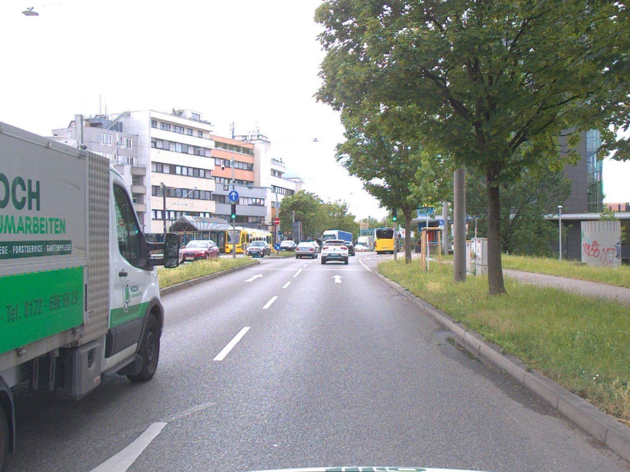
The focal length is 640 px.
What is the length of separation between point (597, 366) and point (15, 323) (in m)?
5.28

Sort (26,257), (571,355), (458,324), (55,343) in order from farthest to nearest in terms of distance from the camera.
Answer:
(458,324), (571,355), (55,343), (26,257)

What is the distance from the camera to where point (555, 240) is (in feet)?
169

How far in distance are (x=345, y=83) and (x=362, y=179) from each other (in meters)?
20.2

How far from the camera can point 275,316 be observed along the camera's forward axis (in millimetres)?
12680

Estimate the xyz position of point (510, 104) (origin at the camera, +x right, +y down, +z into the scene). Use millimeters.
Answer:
(3927, -2529, 12594)

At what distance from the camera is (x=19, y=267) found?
3678mm

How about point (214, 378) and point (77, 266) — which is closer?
point (77, 266)

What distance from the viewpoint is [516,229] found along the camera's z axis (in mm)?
48951

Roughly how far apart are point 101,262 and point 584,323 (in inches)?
273

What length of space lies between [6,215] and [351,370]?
474 cm

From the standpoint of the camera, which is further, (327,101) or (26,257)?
(327,101)

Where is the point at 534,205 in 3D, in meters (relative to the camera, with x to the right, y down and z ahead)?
(17.42, -2.32, 49.83)

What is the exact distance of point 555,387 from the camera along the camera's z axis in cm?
601

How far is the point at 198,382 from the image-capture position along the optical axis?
679cm

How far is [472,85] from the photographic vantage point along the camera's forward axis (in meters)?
13.3

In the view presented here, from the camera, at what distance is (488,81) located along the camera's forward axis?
12.4 meters

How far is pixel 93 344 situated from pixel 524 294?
1096 centimetres

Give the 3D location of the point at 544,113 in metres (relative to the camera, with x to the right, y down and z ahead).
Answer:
(4.85, -2.47, 13.24)

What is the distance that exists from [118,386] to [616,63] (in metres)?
6.23

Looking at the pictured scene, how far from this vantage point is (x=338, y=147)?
30337mm

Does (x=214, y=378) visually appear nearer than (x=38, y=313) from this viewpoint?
No

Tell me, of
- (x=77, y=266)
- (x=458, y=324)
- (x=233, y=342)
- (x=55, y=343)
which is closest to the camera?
(x=55, y=343)
